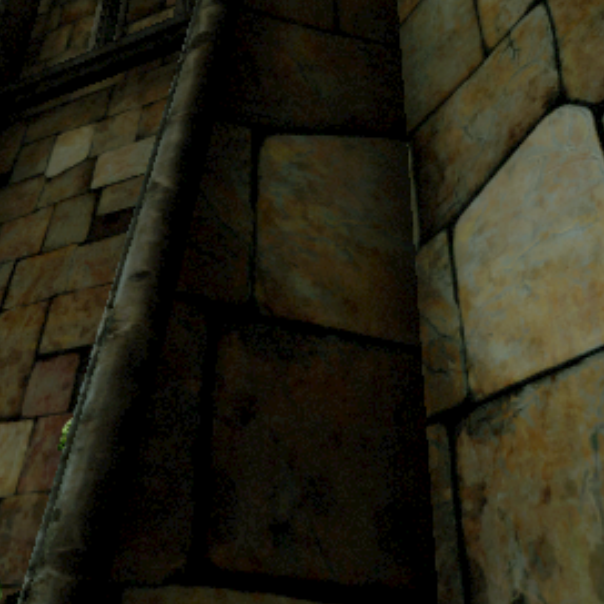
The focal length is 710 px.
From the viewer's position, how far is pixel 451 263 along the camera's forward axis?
1.70m

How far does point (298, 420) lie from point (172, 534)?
341 mm

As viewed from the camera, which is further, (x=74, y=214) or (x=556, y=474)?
(x=74, y=214)

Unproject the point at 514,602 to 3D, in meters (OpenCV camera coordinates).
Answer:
(0.33, 0.48, 1.32)

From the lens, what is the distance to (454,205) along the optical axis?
1.75 m

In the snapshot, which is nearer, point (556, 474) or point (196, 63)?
point (556, 474)

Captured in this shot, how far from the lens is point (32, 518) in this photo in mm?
3811

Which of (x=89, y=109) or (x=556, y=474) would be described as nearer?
(x=556, y=474)

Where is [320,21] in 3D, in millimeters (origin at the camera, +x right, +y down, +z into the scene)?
(56, -881, 2127)

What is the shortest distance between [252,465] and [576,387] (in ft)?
1.95

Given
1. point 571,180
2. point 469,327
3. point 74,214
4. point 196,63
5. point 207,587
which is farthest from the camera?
point 74,214

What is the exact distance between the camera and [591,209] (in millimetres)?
1368

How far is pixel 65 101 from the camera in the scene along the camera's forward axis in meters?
6.01

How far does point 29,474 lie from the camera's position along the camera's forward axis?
3.97m

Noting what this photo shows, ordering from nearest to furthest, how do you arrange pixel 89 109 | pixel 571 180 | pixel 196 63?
pixel 571 180, pixel 196 63, pixel 89 109

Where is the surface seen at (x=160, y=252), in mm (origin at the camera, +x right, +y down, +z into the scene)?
(-289, -106, 1415)

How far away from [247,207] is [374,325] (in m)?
0.40

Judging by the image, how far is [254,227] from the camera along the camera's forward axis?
1.67 meters

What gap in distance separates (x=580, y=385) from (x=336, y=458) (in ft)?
1.59

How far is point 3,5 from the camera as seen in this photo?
6.55 metres

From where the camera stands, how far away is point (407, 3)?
2270 mm

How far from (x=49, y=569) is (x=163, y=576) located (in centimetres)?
22

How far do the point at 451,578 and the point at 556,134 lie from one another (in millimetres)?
884
